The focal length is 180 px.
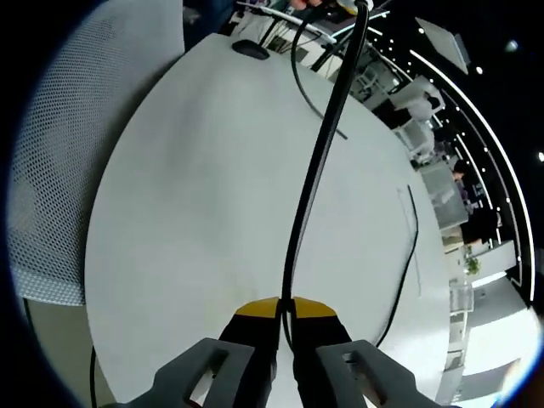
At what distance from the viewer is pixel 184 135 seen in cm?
15.9

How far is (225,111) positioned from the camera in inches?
7.94

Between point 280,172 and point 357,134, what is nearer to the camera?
point 280,172

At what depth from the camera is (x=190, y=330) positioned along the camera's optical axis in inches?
3.98

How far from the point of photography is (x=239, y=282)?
13.7 centimetres

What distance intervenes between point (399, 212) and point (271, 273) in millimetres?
379

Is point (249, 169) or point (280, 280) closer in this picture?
point (280, 280)

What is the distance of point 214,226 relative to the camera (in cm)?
14.5

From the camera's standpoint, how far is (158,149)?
5.47 inches

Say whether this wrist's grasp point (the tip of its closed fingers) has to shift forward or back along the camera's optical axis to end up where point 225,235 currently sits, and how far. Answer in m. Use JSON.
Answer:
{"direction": "forward", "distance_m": 0.022}

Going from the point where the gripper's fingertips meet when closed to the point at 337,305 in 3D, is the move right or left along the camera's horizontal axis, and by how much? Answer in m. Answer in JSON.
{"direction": "right", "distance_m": 0.061}

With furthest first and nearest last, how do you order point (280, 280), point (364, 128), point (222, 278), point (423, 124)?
point (423, 124)
point (364, 128)
point (280, 280)
point (222, 278)

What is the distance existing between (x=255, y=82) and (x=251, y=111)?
106 millimetres

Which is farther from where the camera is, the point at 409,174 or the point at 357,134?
the point at 409,174

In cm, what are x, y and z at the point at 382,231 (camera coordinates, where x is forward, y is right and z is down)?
(29.0, 18.8, 3.7)

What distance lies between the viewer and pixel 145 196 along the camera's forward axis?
12.0 centimetres

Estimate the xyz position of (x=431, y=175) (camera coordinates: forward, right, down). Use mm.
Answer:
(854, 990, -236)

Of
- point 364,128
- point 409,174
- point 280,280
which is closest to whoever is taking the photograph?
point 280,280

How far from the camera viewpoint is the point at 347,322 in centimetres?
17.6

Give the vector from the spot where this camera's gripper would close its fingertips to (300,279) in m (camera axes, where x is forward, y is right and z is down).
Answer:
(0.042, 0.016, 0.005)

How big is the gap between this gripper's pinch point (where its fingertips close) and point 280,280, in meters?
0.031

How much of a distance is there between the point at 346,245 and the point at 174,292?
0.201 m

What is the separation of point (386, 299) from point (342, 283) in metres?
0.119

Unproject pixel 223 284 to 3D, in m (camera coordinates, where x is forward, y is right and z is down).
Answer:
(0.130, -0.045, 0.058)

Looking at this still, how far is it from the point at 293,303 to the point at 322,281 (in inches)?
3.75

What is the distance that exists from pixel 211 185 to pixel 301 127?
0.192 m

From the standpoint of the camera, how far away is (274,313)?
0.278ft
